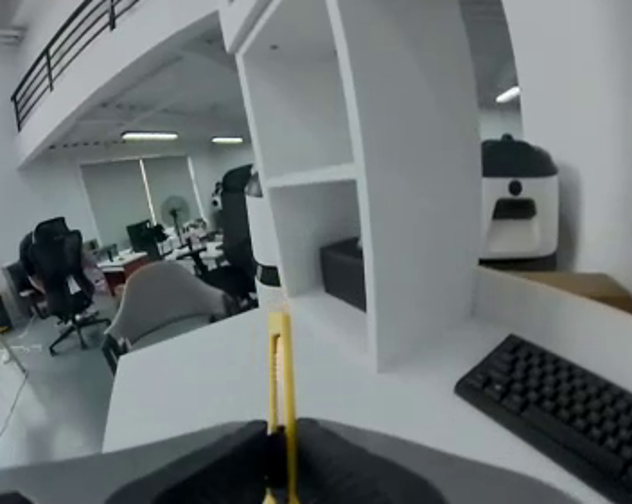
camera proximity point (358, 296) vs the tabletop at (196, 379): The tabletop at (196, 379).
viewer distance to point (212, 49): 2308 millimetres.
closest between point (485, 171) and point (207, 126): Point (485, 171).
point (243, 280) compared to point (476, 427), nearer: Point (476, 427).
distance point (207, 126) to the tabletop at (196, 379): 4967 millimetres.
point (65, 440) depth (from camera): 947 millimetres.
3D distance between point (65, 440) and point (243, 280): 1493 millimetres.
